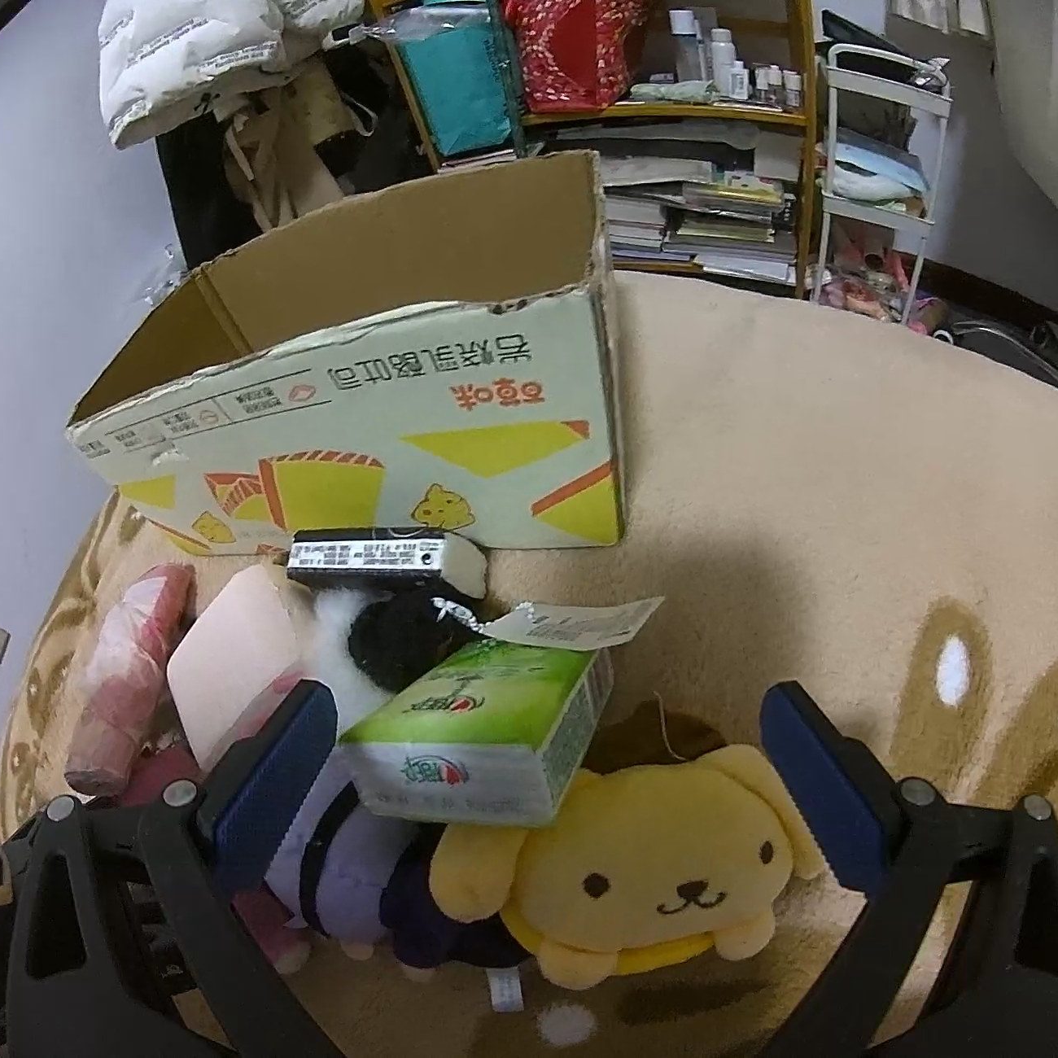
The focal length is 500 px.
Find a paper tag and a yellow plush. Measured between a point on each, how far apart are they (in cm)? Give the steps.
Paper tag: pixel (534, 622), depth ≈ 17.0 cm
Yellow plush: pixel (656, 865), depth ≈ 10.4 cm
Gap in the image plane ≈ 6.1 cm
Depth gap = 17.0 − 10.4 = 6.6 cm
Straight-line distance = √(gap in the image plane² + depth gap²) = √(6.1² + 6.6²) = 9.0 cm
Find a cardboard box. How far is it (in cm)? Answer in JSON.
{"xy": [398, 358], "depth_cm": 12.2}
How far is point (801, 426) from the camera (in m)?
0.215
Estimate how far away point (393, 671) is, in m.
0.148
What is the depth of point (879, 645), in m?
0.159
